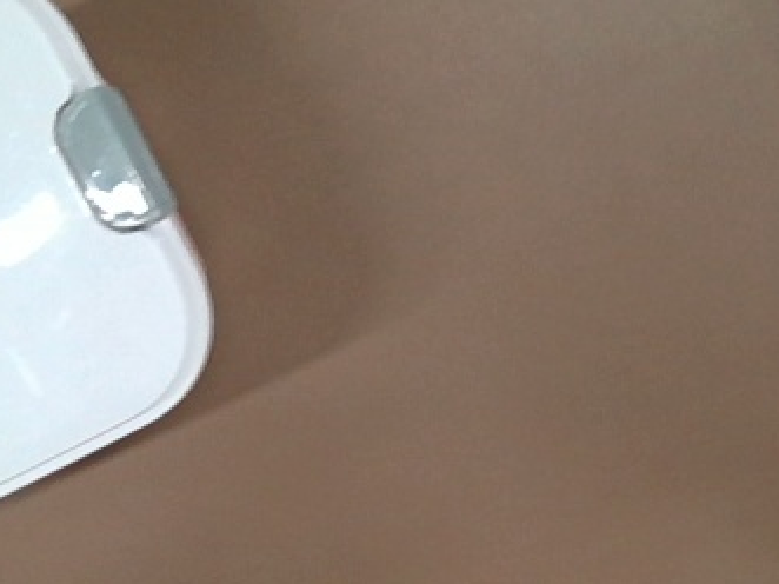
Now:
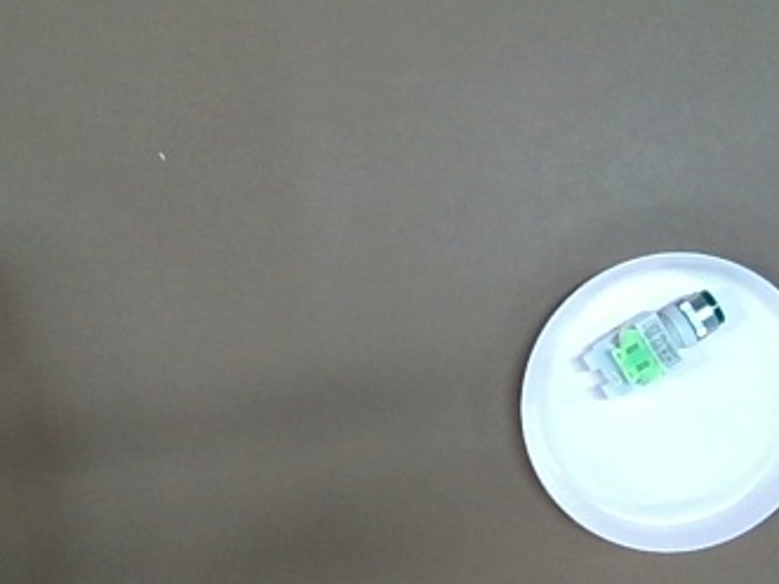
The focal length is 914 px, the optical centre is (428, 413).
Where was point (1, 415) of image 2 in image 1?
[280, 139]
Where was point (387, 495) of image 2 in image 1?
[679, 105]
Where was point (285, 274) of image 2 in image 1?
out of view
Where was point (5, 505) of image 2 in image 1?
[307, 231]
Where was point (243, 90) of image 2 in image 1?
out of view
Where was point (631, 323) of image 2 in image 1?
out of view
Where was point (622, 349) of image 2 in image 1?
out of view
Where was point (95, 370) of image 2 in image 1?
[363, 62]
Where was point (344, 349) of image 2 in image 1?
out of view
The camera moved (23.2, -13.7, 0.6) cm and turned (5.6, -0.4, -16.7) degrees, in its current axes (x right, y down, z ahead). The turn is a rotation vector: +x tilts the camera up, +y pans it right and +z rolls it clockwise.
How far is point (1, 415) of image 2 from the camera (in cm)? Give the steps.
Same point in image 1: (280, 139)
Lens distortion: small
Without the rotation = (280, 139) rotated by (-5.6, 0.4, 16.7) degrees = (360, 204)
Disparity in x = 360 − 1 = 359 px
Pixels from centre = 360 − 428 = -68 px
Depth = (focal length × move right − pixels from centre × move ahead) / disparity = (914 × 23.2 − (-68) × 0.6) / 359 = (21204.8 − (-40.8)) / 359 = 21245.6 / 359 = 59.2 cm
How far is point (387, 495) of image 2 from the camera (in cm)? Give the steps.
Same point in image 1: (679, 105)
Lens distortion: small
Without the rotation = (679, 105) rotated by (-5.6, 0.4, 16.7) degrees = (743, 283)
Disparity in x = 743 − 387 = 356 px
Pixels from centre = 743 − 428 = 315 px
Depth = (focal length × move right − pixels from centre × move ahead) / disparity = (914 × 23.2 − 315 × 0.6) / 356 = (21204.8 − 189) / 356 = 21015.8 / 356 = 59.0 cm
